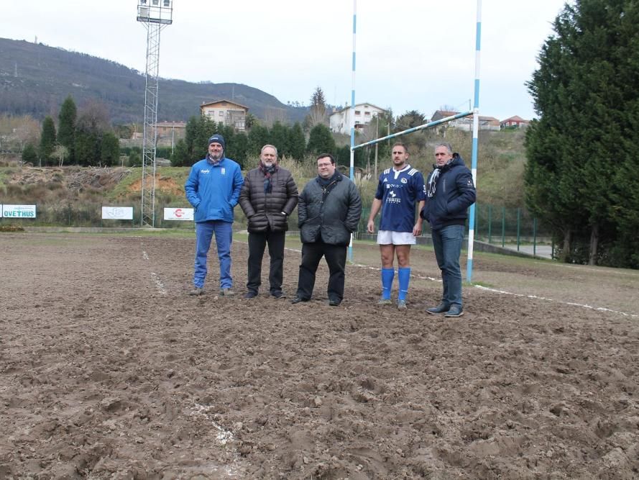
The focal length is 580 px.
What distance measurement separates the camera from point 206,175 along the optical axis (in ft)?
24.0

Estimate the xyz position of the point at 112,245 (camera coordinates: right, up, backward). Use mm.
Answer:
(-7335, -177, -20540)

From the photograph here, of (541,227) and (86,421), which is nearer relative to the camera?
(86,421)

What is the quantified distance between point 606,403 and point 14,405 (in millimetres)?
3365

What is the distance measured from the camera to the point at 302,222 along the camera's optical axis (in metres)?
6.84

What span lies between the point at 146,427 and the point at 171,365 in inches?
43.1

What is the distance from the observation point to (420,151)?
4325 centimetres

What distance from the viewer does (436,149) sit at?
6.31 m

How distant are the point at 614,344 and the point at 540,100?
17.4 meters

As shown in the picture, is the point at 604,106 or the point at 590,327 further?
the point at 604,106

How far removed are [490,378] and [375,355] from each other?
2.88 feet

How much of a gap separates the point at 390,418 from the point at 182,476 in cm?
117

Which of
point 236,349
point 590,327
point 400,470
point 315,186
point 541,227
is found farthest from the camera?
point 541,227

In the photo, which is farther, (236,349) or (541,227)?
(541,227)

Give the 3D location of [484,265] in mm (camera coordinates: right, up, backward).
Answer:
(4480, -684, -15898)

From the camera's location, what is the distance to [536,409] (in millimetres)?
3282

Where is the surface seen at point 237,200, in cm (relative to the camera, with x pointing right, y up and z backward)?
(-104, 50, -738)

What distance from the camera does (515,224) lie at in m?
26.1

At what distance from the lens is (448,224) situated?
6.24 meters

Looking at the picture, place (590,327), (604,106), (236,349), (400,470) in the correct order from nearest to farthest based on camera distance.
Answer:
(400,470) < (236,349) < (590,327) < (604,106)

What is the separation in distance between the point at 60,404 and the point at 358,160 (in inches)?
2186

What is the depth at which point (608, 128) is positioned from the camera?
1759cm

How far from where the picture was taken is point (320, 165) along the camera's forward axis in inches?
269
